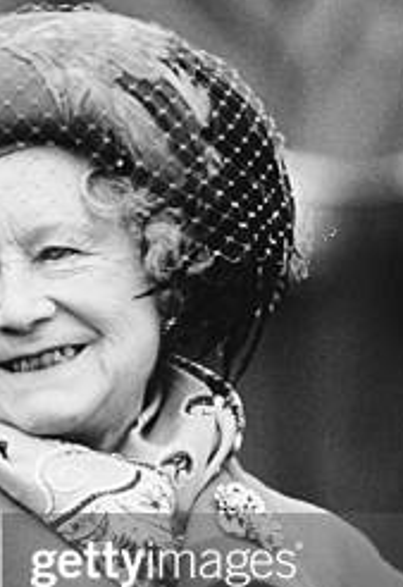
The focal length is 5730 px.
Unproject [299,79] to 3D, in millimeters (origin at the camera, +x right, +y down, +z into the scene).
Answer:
(130, -283, 7619)

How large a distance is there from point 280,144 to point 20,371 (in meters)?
0.67

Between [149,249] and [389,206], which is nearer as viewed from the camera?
[149,249]

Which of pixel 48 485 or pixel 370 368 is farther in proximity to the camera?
pixel 370 368

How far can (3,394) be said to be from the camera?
5852mm

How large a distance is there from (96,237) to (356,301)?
183 centimetres

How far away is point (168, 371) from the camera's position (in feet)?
20.0

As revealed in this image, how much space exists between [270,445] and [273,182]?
1238mm

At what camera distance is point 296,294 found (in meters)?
7.52

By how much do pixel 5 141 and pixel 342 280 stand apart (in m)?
1.79

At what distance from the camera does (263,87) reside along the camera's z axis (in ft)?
24.7

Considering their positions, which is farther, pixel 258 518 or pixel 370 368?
pixel 370 368

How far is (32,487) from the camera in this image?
5.82 metres

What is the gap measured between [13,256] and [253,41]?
5.90 ft

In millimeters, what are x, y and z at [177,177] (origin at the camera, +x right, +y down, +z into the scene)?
(-25, -121, 5978)

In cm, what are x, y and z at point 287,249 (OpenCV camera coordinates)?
(9, -5, 628)

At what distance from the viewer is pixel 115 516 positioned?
5.84 metres

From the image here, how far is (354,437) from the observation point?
7605mm

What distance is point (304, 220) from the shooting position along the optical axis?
654 centimetres

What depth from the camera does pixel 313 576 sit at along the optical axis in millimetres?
6141

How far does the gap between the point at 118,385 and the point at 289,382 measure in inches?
65.7
